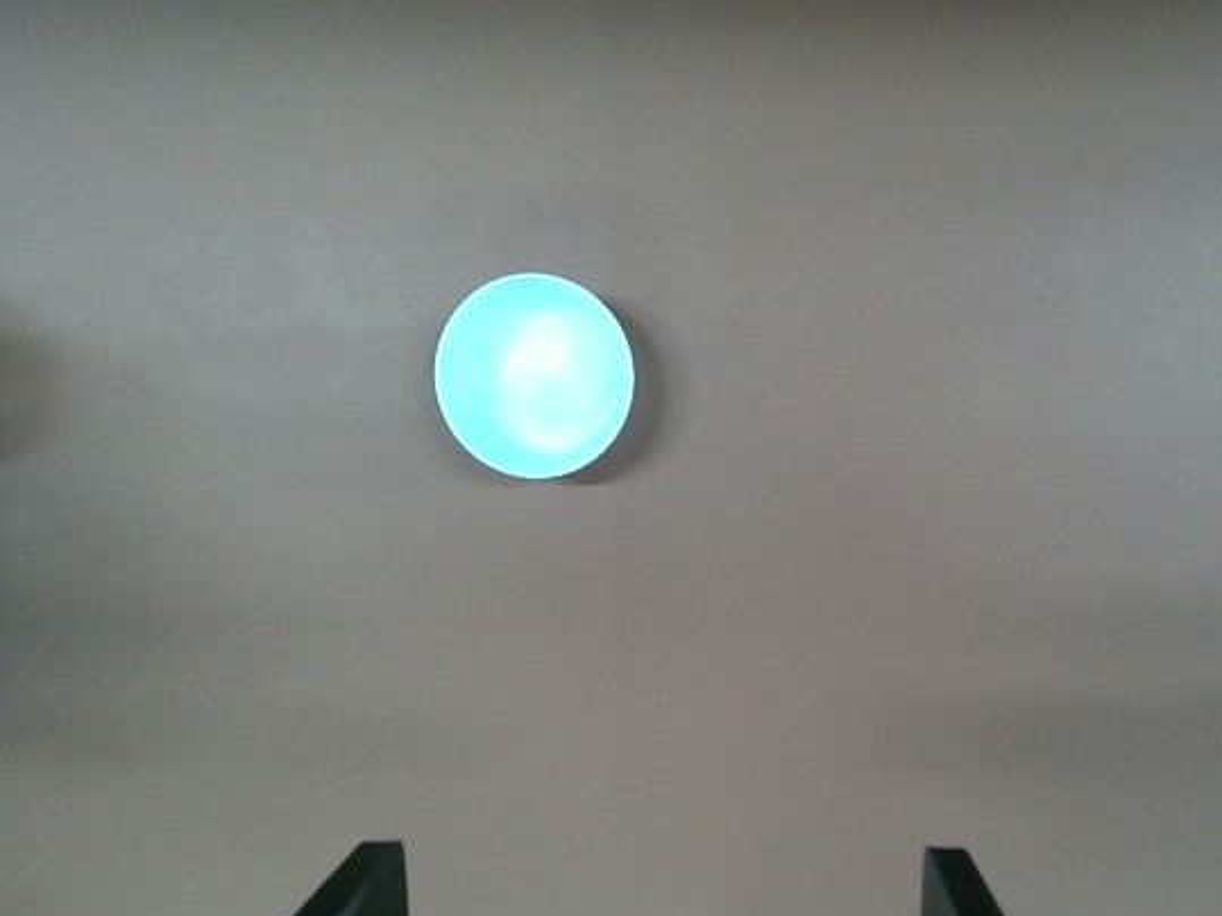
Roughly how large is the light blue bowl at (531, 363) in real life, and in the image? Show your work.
Real span ≈ 12.0 cm
Edge pixels: (535, 275), (535, 477)
Span in the image = 477 − 275 = 202 px
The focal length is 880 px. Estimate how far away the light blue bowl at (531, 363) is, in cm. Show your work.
Depth = focal length × real span ÷ span in the image = 880 × 12.0 ÷ 202 = 52.3 cm
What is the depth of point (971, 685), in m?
0.579
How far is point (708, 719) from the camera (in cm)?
59.0
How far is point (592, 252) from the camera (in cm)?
54.9
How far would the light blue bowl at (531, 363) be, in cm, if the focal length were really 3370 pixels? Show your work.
Depth = focal length × real span ÷ span in the image = 3370 × 12.0 ÷ 202 = 200.2 cm
